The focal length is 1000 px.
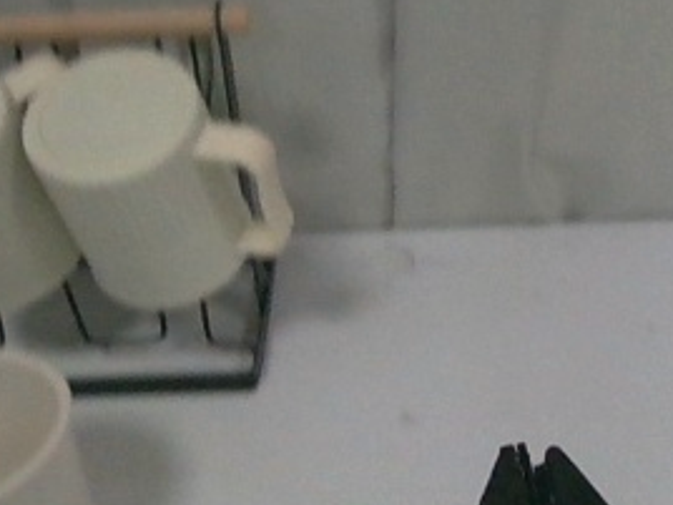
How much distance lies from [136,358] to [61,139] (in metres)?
0.15

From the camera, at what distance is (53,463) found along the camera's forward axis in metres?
0.36

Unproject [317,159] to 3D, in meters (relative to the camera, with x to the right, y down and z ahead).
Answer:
(-0.010, -0.054, 0.588)

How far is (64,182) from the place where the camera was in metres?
0.41

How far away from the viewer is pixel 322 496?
1.457ft

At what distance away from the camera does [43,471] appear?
35.2cm

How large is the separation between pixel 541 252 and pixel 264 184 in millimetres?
232

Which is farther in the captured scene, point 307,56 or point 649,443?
point 307,56

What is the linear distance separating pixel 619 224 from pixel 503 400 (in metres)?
0.18

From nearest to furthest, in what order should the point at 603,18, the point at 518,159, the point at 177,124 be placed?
the point at 177,124 < the point at 603,18 < the point at 518,159

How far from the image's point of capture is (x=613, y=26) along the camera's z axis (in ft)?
1.73

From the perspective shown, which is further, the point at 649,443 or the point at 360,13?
the point at 360,13

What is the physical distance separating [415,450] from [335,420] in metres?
0.04

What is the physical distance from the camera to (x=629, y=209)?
61.2 cm

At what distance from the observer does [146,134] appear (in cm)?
41.0

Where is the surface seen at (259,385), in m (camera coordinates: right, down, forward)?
(-0.038, 0.067, 0.511)

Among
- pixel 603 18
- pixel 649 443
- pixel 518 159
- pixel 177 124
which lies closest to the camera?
pixel 177 124

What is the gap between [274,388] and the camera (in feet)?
1.67

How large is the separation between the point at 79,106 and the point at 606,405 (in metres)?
0.28

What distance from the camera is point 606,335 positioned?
1.728ft

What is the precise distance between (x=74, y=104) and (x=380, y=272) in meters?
0.23

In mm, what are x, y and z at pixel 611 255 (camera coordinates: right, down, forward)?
(165, 2, 589)
